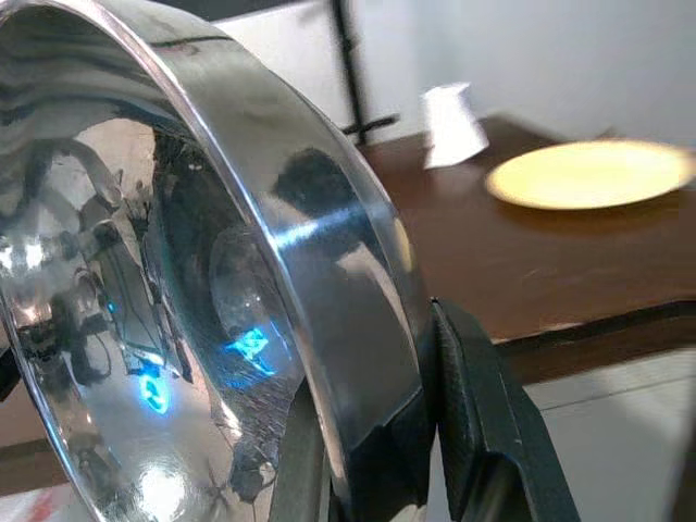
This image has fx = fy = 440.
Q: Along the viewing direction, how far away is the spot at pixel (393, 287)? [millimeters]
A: It's 70 millimeters away.
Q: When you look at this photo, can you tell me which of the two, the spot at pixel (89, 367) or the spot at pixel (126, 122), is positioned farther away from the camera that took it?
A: Probably the spot at pixel (89, 367).
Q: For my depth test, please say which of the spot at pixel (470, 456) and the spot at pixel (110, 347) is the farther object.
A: the spot at pixel (110, 347)
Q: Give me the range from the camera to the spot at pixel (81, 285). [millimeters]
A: Around 169 millimeters.
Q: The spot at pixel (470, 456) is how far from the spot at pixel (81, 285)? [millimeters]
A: About 162 millimeters.
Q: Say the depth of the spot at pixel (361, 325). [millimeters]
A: I'd estimate 64 millimeters.
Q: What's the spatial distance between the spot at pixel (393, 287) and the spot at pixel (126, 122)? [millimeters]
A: Close to 103 millimeters.
